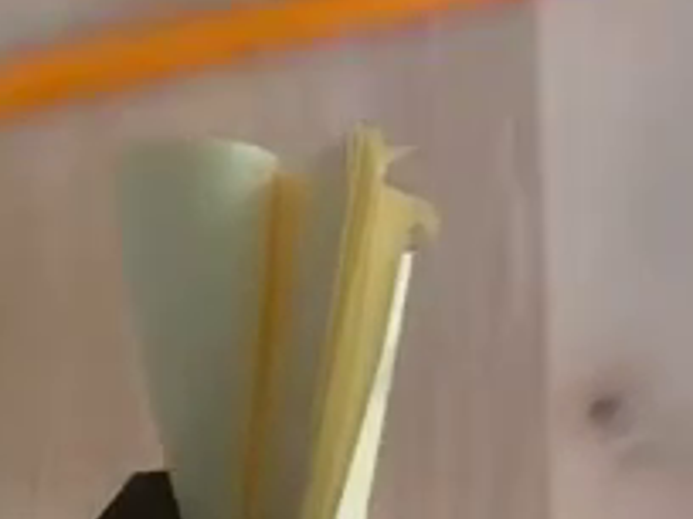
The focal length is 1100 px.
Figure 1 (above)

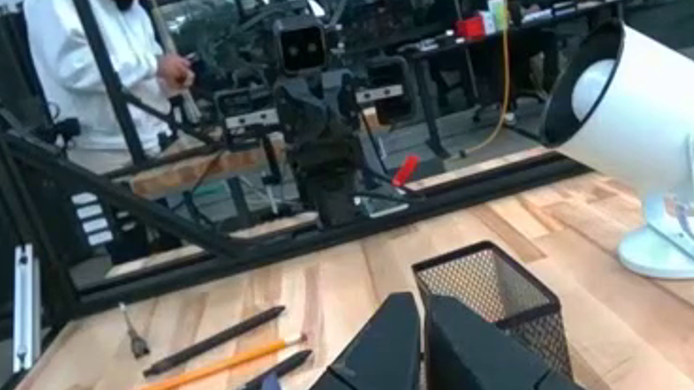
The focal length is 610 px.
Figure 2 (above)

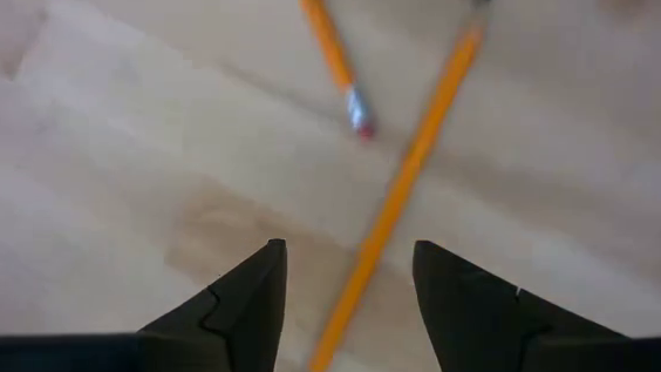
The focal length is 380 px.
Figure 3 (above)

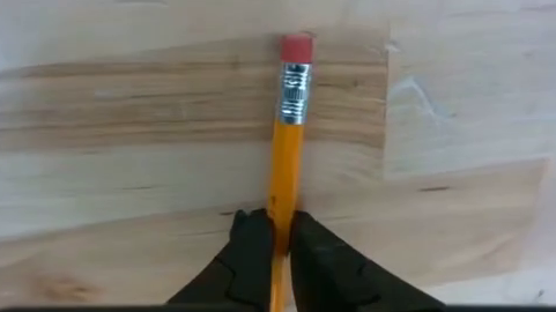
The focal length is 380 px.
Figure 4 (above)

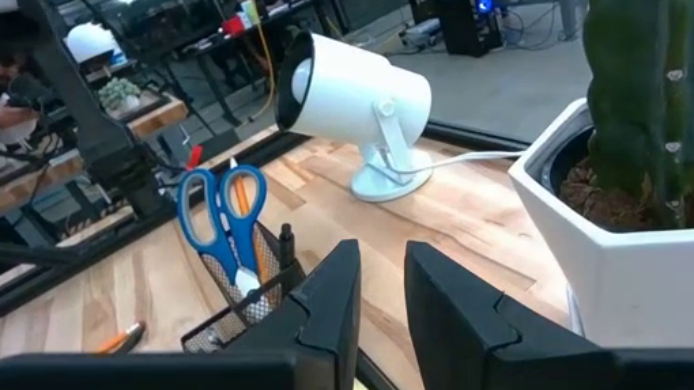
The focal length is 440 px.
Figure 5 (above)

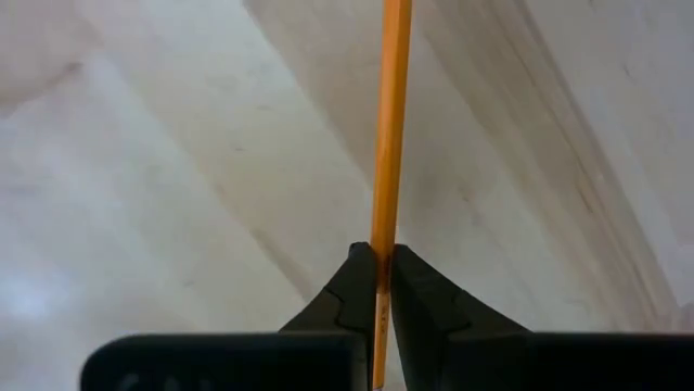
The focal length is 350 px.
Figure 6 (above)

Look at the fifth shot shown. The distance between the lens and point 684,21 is 0.143 m.
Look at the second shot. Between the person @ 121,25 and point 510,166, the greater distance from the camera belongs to the person @ 121,25.
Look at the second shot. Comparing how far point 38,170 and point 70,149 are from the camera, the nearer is point 38,170.
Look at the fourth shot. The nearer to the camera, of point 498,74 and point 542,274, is point 498,74.
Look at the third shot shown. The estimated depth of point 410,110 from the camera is 0.161 m.
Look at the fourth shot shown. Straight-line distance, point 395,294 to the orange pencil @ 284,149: 0.037 m.
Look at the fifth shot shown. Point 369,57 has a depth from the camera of 0.460 m.
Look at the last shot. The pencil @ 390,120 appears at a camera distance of 0.092 m.
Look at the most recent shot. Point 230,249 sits 0.128 m from the camera.
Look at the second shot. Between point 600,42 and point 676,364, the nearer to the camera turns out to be point 676,364.
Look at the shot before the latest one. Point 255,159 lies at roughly 0.761 m from the camera.
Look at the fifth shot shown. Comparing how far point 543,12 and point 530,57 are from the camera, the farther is point 543,12.
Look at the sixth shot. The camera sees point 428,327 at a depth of 0.064 m.
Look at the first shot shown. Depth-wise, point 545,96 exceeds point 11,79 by 0.028 m.
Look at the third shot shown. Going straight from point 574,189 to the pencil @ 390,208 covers 0.078 m.
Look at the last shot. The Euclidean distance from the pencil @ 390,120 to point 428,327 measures 0.052 m.
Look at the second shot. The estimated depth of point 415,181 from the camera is 0.870 m.
